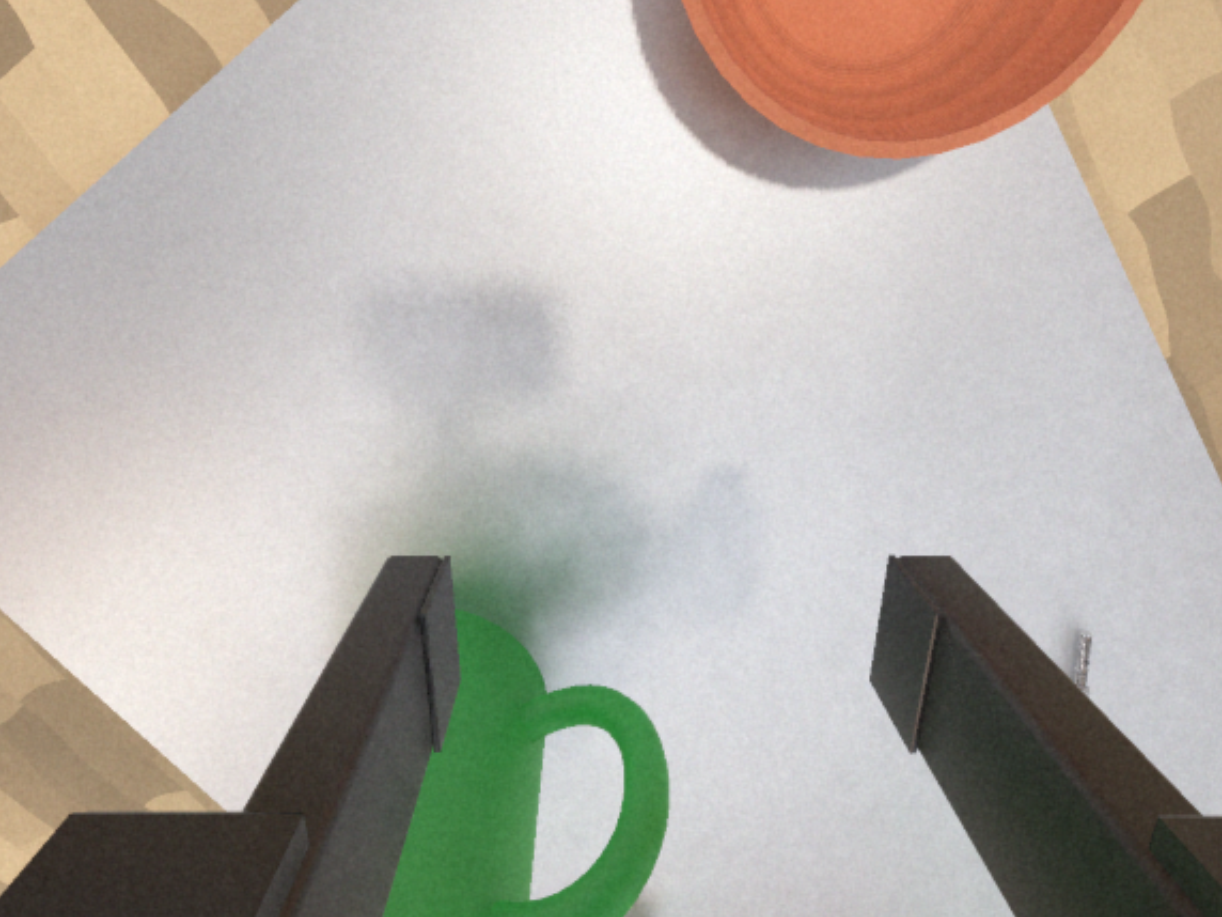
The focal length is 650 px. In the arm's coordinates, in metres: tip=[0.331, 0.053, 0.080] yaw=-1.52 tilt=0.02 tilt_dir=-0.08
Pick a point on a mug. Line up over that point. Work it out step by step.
Mug: at (498, 789)
Where the gripper would land: (634, 434)
Gap right in the image ≈ -0.032 m
Gap up in the image ≈ -0.067 m
Image right, in the arm's axes = (cos(yaw), sin(yaw)) = (cos(-1.52), sin(-1.52)) = (0.051, -0.999)
Image up, in the arm's axes = (-sin(yaw), cos(yaw)) = (0.999, 0.051)
Move = gap right × image right + gap up × image up = -0.032 × (0.051, -0.999) + (-0.067) × (0.999, 0.051) = (-0.069, 0.029) m
Target = tip + move = (0.331, 0.053) + (-0.069, 0.029) = (0.262, 0.082) m
Length of the move = √((-0.069)² + 0.029²) = 0.075 m
Already lined up (within 0.02 m)? 0.075 ≥ 0.02, so no
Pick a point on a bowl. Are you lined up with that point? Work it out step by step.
Bowl: at (911, 5)
Where the gripper would land: (634, 434)
Gap right in the image ≈ 0.058 m
Gap up in the image ≈ 0.100 m
Image right, in the arm's axes = (cos(yaw), sin(yaw)) = (cos(-1.52), sin(-1.52)) = (0.051, -0.999)
Image up, in the arm's axes = (-sin(yaw), cos(yaw)) = (0.999, 0.051)
Move = gap right × image right + gap up × image up = 0.058 × (0.051, -0.999) + 0.100 × (0.999, 0.051) = (0.103, -0.053) m
Target = tip + move = (0.331, 0.053) + (0.103, -0.053) = (0.434, 0.000) m
Length of the move = √(0.103² + (-0.053)²) = 0.116 m
Lined up (within 0.02 m)? 0.116 ≥ 0.02, so no
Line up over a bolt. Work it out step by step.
Bolt: at (1084, 661)
Where the gripper would land: (634, 434)
Gap right in the image ≈ 0.134 m
Gap up in the image ≈ -0.070 m
Image right, in the arm's axes = (cos(yaw), sin(yaw)) = (cos(-1.52), sin(-1.52)) = (0.051, -0.999)
Image up, in the arm's axes = (-sin(yaw), cos(yaw)) = (0.999, 0.051)
Move = gap right × image right + gap up × image up = 0.134 × (0.051, -0.999) + (-0.070) × (0.999, 0.051) = (-0.063, -0.137) m
Target = tip + move = (0.331, 0.053) + (-0.063, -0.137) = (0.268, -0.084) m
Length of the move = √((-0.063)² + (-0.137)²) = 0.151 m
Already lined up (within 0.02 m)? 0.151 ≥ 0.02, so no
